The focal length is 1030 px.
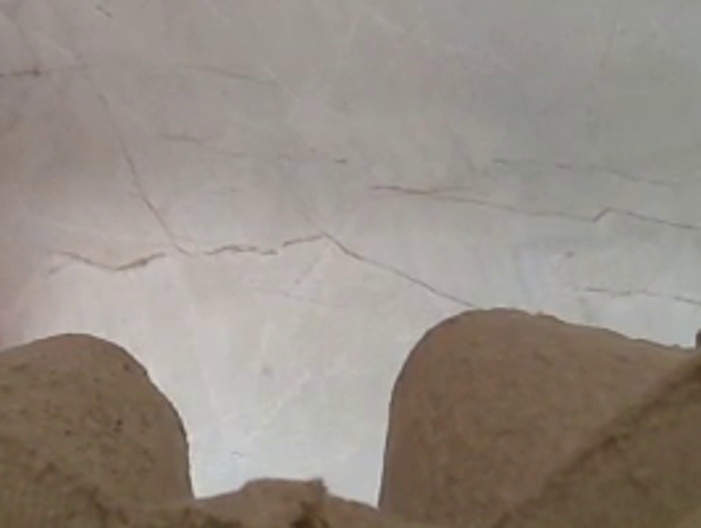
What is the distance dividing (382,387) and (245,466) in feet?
0.125

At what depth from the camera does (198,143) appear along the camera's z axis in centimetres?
24.1

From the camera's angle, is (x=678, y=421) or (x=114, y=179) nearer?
(x=678, y=421)

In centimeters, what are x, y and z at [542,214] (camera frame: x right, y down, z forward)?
(4.1, -1.1, 22.8)

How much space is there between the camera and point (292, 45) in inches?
9.27

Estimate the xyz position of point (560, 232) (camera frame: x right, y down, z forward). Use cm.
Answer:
(4.5, -0.7, 22.8)

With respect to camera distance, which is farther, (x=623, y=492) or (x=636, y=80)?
(x=636, y=80)

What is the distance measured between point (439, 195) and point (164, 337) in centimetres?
7.4

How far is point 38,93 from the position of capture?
0.814 ft

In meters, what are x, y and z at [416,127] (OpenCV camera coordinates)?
(0.015, -0.031, 0.232)

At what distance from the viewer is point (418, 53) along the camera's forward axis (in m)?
0.230

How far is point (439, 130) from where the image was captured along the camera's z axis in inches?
9.09

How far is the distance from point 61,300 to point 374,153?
86mm

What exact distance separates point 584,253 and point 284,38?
0.270 ft

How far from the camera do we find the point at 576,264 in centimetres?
22.8

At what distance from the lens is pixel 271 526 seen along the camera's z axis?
6.4 centimetres

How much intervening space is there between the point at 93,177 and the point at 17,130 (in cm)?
2.4

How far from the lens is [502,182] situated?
0.229 metres

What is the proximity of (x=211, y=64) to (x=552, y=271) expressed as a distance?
9.1cm

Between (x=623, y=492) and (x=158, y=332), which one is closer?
(x=623, y=492)

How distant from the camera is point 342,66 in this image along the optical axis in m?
0.234
